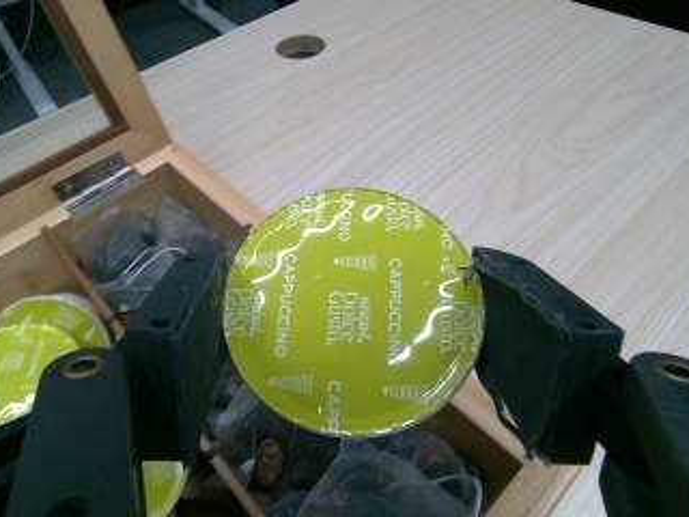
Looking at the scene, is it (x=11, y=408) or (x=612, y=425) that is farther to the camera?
(x=11, y=408)

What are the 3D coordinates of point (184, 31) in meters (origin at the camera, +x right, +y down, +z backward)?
(-0.671, -0.947, -1.893)

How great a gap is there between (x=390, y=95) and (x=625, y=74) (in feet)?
0.657

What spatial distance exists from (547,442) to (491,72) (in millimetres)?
408

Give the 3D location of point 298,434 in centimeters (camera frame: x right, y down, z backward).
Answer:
(-1.8, 6.6, -17.4)

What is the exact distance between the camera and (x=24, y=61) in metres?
1.751

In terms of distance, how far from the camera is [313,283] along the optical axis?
0.086 m

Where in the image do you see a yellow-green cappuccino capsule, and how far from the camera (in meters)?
(352, 313), 0.084 meters

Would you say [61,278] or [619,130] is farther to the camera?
[619,130]

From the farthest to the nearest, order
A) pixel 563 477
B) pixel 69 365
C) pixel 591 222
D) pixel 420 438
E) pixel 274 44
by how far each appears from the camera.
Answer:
1. pixel 274 44
2. pixel 591 222
3. pixel 420 438
4. pixel 563 477
5. pixel 69 365

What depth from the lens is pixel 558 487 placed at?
13.9 cm

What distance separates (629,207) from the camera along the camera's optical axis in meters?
0.314

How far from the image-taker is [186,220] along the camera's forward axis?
0.221 m

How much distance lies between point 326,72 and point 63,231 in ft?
0.965

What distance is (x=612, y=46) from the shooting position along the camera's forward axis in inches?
17.50

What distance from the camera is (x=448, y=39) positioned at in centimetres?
46.2

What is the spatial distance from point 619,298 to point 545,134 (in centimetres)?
14.9

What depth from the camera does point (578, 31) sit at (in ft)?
1.528
